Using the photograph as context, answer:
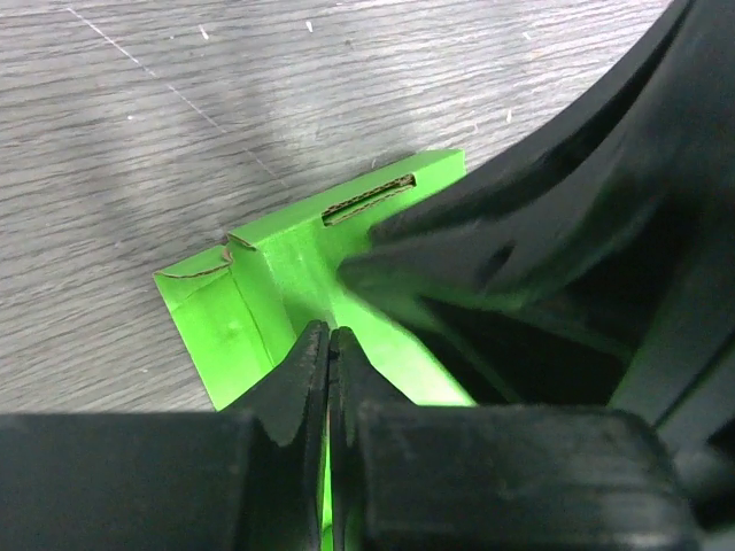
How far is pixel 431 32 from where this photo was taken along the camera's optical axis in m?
0.184

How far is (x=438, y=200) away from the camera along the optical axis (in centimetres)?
12.1

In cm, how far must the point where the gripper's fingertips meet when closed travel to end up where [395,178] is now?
5.4

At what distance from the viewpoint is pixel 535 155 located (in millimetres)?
94

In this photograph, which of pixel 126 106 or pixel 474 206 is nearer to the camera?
pixel 474 206

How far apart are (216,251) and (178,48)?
6.0 centimetres

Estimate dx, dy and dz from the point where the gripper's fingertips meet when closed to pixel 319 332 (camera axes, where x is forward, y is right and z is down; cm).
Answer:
(-1.4, 0.0, -0.3)

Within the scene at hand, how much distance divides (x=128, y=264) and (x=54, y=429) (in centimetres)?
12.0

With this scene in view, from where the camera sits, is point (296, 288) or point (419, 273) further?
point (296, 288)

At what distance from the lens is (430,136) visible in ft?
0.628

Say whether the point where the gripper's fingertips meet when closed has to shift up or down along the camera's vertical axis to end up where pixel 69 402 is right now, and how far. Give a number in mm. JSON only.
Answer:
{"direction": "down", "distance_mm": 18}

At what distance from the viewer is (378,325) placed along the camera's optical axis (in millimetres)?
158

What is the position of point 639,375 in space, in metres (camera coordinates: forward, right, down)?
(0.059, 0.031, 0.012)

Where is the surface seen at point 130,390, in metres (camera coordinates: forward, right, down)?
(0.147, -0.073, 0.035)

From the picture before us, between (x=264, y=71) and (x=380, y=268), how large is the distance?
0.255 feet

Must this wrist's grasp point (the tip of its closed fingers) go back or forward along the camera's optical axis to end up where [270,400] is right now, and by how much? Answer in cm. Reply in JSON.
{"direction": "back", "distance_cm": 6.3}

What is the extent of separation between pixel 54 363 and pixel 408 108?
144 millimetres

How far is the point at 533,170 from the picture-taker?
95 millimetres

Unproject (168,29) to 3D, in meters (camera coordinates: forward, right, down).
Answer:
(0.136, -0.056, -0.070)

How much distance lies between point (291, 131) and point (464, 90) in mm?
77

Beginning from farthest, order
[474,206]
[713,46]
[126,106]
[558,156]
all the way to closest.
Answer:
1. [126,106]
2. [474,206]
3. [558,156]
4. [713,46]

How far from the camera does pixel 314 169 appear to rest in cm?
16.8

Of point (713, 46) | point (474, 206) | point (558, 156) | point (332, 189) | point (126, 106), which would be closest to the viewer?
point (713, 46)

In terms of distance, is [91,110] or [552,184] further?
[91,110]

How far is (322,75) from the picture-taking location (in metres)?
0.164

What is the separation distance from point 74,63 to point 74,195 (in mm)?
35

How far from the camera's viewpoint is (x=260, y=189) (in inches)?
6.25
